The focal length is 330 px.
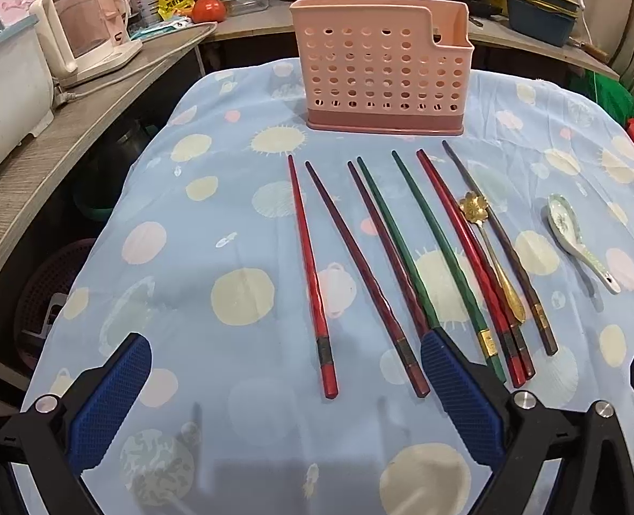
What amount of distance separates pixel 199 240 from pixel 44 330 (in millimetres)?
434

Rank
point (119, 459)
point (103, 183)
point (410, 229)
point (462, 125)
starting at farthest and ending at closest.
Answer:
point (103, 183) > point (462, 125) > point (410, 229) > point (119, 459)

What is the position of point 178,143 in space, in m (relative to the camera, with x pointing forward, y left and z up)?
(0.372, 0.172, 0.142)

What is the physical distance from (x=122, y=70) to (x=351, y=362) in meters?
0.607

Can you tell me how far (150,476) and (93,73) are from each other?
2.097ft

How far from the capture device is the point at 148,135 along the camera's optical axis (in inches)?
24.68

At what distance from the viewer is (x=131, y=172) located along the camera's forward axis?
37.0 cm

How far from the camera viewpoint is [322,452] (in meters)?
0.166

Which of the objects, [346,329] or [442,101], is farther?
[442,101]

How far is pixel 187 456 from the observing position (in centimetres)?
16.3

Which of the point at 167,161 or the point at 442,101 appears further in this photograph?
the point at 167,161

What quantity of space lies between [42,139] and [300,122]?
1.219ft

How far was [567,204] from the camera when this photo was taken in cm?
24.9

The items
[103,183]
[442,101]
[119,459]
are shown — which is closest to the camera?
[119,459]

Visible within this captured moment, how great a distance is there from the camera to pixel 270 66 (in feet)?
1.435

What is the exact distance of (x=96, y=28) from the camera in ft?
1.566

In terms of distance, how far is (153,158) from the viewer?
359 millimetres

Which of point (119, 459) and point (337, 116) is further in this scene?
point (337, 116)

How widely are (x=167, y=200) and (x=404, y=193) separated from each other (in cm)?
23.0

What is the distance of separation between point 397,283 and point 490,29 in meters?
0.766

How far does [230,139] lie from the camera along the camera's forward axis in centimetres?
36.4

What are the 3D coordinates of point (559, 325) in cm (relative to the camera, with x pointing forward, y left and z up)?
(19.6, -18.3, -5.4)

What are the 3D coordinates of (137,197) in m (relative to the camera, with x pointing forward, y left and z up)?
(0.314, 0.192, 0.063)
